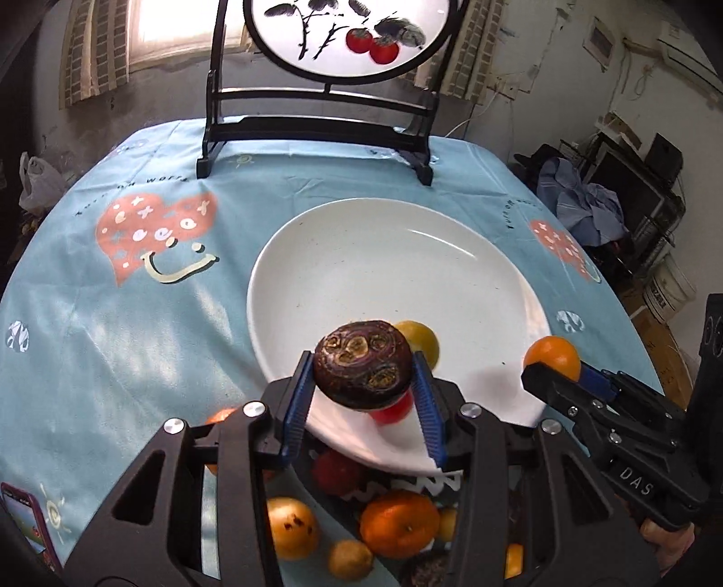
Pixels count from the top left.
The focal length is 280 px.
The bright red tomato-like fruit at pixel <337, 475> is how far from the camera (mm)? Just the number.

126

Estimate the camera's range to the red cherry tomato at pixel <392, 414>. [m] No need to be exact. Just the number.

0.15

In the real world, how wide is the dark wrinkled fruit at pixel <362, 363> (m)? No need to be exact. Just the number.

0.04

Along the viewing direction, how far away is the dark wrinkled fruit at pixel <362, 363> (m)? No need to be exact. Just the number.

0.11

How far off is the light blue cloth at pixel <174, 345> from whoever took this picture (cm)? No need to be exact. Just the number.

17

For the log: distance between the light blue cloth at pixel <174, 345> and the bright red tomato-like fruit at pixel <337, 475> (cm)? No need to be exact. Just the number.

14

